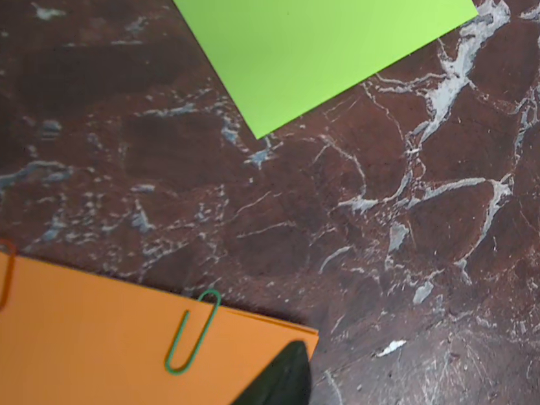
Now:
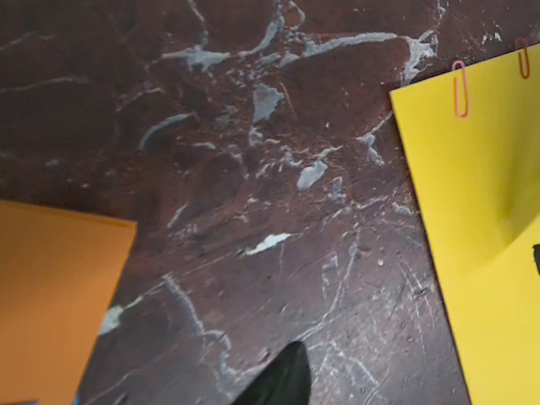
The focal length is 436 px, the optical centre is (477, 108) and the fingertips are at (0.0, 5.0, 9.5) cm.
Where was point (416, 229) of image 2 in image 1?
[492, 340]
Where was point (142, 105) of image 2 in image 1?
[324, 240]
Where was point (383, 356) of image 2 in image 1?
out of view
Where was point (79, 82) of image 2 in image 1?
[291, 225]
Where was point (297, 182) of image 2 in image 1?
[413, 298]
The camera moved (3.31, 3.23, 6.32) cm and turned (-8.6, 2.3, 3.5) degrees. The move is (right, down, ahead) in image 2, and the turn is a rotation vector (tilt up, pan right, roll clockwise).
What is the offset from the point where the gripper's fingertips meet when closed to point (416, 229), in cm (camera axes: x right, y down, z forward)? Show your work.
Same point in image 1: (492, 340)
Lens distortion: small
Corrected for the turn = (492, 340) rotated by (8.6, -2.3, -3.5) degrees = (485, 261)
Shift in x = 485 − 416 = 69 px
Pixels from centre = 485 − 477 = 8 px
Depth = (focal length × move right − pixels from centre × move ahead) / shift = (436 × 3.31 − 8 × 6.32) / 69 = (1443.16 − 50.56) / 69 = 1392.6 / 69 = 20.2 cm
Right of the camera ≈ -2.8 cm
Down from the camera ≈ 5.2 cm
From the fingertips = (right, down, depth) − fingertips = (-2.8, 5.2, 20.2) − (0.0, 5.0, 9.5) = (-2.8, 0.2, 10.7) cm
If I closed now, would that point be between the fingertips? no
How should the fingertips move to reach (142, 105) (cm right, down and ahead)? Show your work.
Same point in image 1: (324, 240)
Lens distortion: small
Corrected for the turn = (324, 240) rotated by (8.6, -2.3, -3.5) degrees = (316, 182)
Shift in x = 316 − 142 = 174 px
Pixels from centre = 316 − 477 = -161 px
Depth = (focal length × move right − pixels from centre × move ahead) / shift = (436 × 3.31 − (-161) × 6.32) / 174 = (1443.16 − (-1017.52)) / 174 = 2460.68 / 174 = 14.1 cm
Right of the camera = (x − centre x) × depth / focal length = (142 − 477) × 14.1 / 436 = -10.8 cm
Down from the camera = (y − centre y) × depth / focal length = (105 − 108) × 14.1 / 436 = -0.1 cm
From the fingertips = (right, down, depth) − fingertips = (-10.8, -0.1, 14.1) − (0.0, 5.0, 9.5) = (-10.8, -5.1, 4.6) cm
If I closed now, would that point be between the fingertips? no
